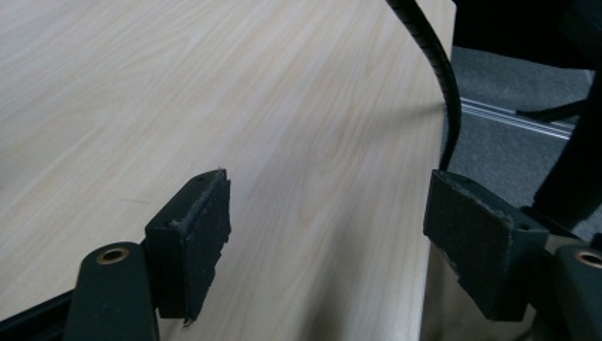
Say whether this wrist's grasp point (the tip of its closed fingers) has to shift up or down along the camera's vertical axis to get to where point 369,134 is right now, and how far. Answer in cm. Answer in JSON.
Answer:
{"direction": "up", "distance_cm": 3.2}

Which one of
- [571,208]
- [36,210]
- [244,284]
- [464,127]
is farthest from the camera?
[464,127]

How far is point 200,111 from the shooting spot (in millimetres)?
224

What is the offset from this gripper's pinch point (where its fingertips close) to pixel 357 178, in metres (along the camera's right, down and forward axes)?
(0.025, -0.001, 0.080)

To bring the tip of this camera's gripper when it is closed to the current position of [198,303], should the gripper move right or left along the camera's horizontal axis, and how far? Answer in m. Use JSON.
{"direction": "left", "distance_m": 0.035}

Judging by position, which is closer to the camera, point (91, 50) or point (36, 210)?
point (36, 210)

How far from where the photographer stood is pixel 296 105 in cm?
23.2

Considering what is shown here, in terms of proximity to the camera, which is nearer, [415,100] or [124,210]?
[124,210]

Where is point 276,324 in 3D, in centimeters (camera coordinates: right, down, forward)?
(-1.1, 7.0, 13.8)

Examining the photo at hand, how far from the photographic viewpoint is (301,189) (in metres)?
0.18

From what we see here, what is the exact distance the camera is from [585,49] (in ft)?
0.84

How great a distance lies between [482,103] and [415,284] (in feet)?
4.51

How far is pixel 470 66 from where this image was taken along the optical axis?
1446mm

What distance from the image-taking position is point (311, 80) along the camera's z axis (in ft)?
0.83

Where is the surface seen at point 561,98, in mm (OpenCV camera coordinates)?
(1139, -309, 1325)

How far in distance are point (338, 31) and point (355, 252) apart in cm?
23.2

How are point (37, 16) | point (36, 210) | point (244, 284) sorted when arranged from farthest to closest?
point (37, 16) → point (36, 210) → point (244, 284)

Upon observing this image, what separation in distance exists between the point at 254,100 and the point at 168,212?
174 millimetres

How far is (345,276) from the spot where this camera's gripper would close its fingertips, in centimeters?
6.3

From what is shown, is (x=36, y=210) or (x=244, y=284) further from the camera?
(x=36, y=210)

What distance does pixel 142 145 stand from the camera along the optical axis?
0.661 feet

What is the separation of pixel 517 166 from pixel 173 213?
1.27 meters

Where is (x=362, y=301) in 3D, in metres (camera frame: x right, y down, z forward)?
(0.030, 0.063, 0.145)

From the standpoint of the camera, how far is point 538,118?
47.46 inches

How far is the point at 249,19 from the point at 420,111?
0.647 feet

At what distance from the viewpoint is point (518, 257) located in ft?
0.22

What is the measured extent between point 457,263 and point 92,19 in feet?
1.21
